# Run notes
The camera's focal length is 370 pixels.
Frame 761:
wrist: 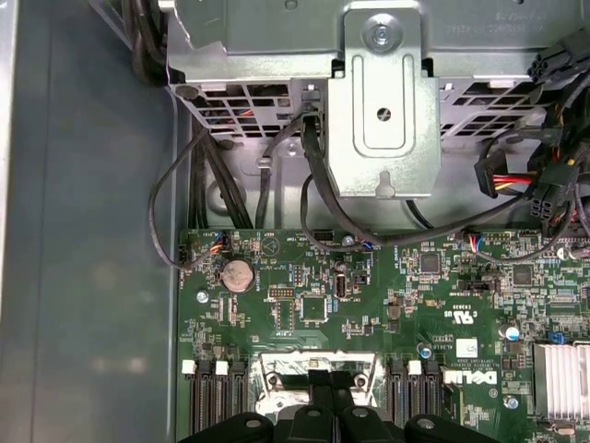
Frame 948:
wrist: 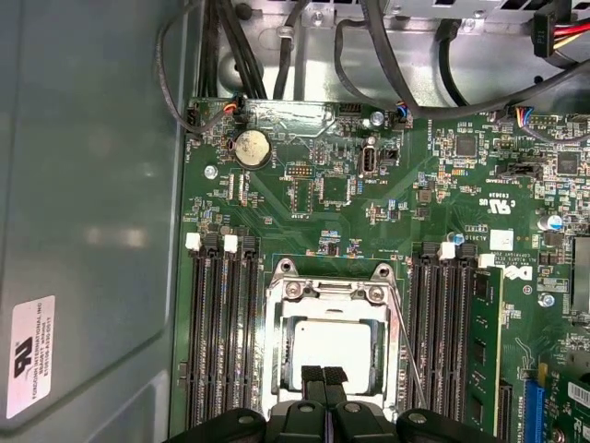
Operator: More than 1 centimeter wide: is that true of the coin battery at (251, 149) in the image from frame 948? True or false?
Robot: True.
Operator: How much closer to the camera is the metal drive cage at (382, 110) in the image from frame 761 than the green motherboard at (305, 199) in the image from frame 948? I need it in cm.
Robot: 5.2 centimeters.
